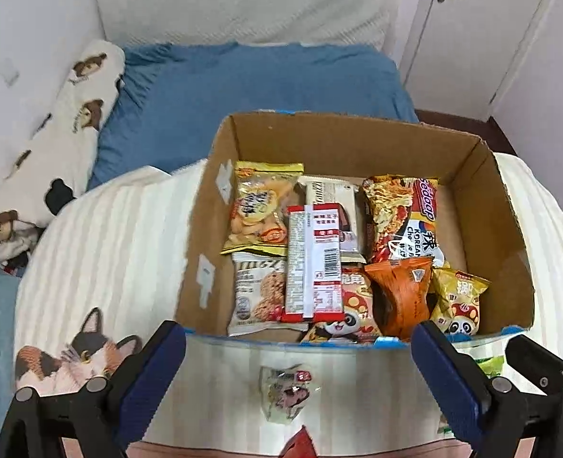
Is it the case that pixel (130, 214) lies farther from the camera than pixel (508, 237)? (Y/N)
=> Y
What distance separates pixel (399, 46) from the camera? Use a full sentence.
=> The distance between the lens and pixel (399, 46) is 54.6 inches.
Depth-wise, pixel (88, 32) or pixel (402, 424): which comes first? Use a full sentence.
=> When pixel (88, 32) and pixel (402, 424) are compared by distance to the camera, the closer is pixel (402, 424).
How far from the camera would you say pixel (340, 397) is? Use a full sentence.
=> The distance from the camera to pixel (340, 397) is 10.8 inches.
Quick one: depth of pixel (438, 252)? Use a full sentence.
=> In this image, the depth of pixel (438, 252) is roughly 11.9 inches.
